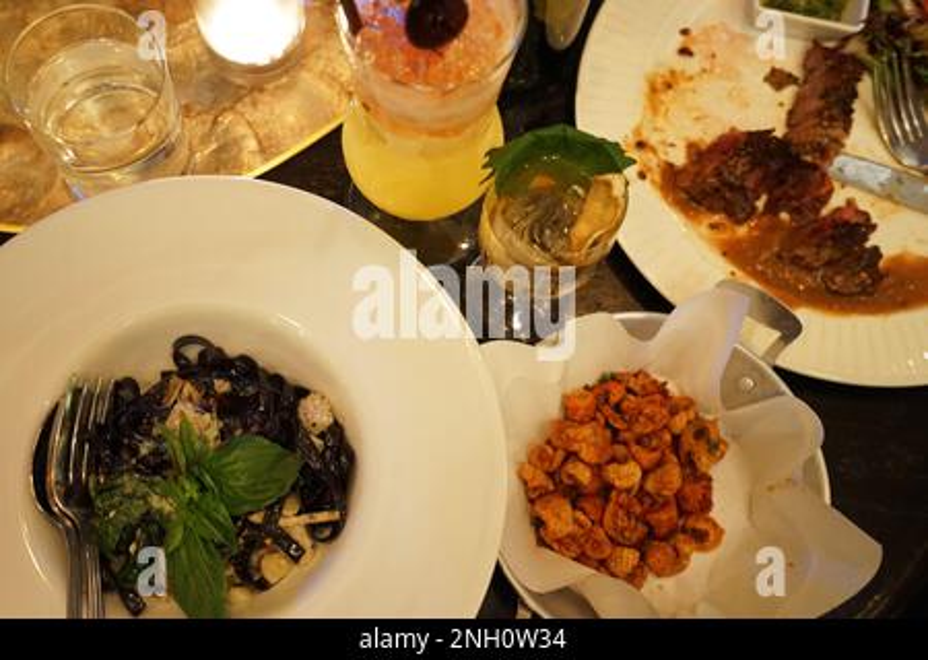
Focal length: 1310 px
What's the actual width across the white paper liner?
8.1 in
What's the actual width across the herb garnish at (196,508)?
3.4 in
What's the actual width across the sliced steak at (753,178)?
2.0 in
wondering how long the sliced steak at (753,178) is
3.3 in
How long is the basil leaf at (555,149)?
2.7 in
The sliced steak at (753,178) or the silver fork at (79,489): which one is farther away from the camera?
The sliced steak
